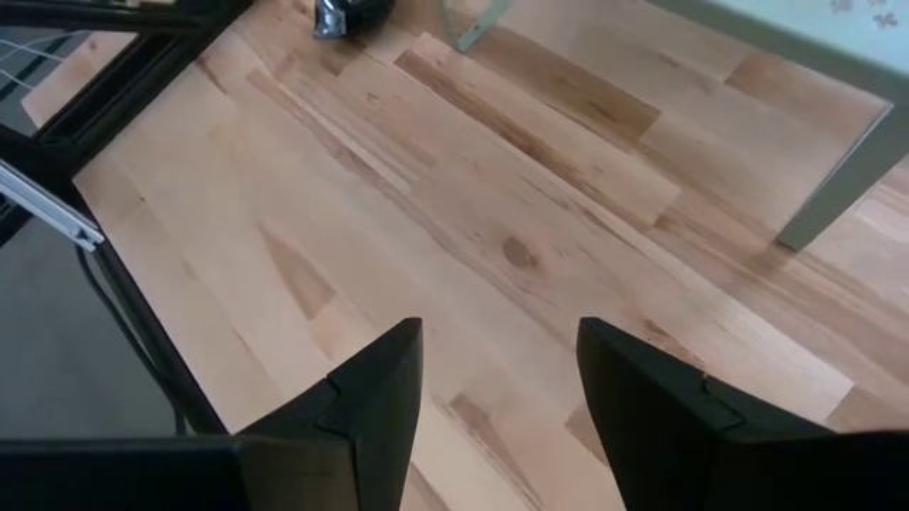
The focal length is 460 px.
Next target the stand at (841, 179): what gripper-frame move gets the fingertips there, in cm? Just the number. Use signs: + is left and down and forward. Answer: [-16.9, -1.3, +11.9]
